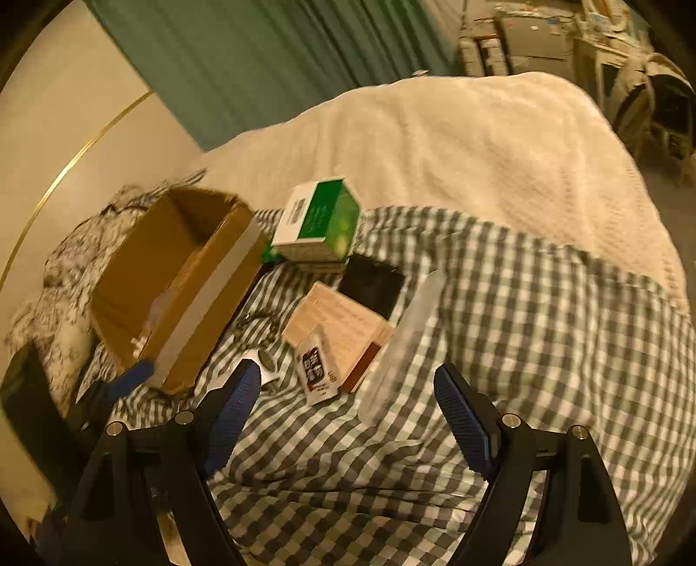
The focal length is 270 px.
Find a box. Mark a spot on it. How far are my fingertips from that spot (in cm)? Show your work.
Where the fingertips would meet: pixel (349, 366), depth ≈ 12.9 cm
Box: pixel (320, 217), depth ≈ 27.5 cm
Forward = object depth - fingertip depth = 27.5 - 12.9 = 14.6 cm
Right of the fingertips ≈ -3.0 cm
Down from the fingertips ≈ -11.6 cm
Distance = sqrt(forward^2 + right^2 + down^2) = sqrt(14.6^2 + (-3.0)^2 + (-11.6)^2) = 18.9 cm
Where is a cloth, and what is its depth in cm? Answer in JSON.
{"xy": [566, 338], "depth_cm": 14.6}
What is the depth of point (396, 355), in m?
0.24
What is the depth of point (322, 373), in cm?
22.9
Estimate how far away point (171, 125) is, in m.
0.84
